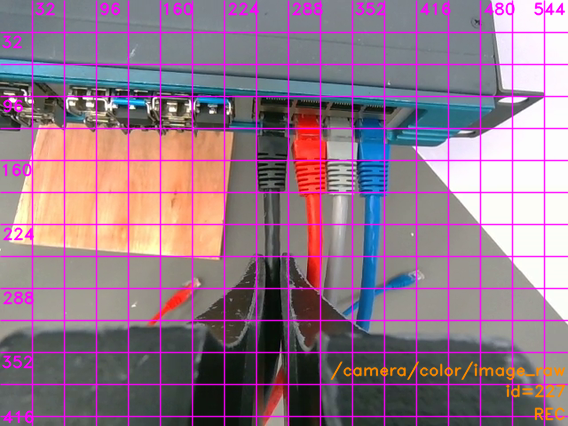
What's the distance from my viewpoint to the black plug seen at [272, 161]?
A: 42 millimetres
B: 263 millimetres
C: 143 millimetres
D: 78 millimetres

C

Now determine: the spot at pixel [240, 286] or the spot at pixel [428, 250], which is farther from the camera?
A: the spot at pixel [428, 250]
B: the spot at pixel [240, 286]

A

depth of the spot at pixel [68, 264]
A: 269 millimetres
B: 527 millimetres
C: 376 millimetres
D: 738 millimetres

C

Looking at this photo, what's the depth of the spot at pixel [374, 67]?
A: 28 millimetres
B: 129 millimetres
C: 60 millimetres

B

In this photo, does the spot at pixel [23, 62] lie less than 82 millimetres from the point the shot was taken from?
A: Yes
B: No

B

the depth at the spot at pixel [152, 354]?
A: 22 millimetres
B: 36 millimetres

B

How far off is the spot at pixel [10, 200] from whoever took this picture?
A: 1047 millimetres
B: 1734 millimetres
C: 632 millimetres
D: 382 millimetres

D

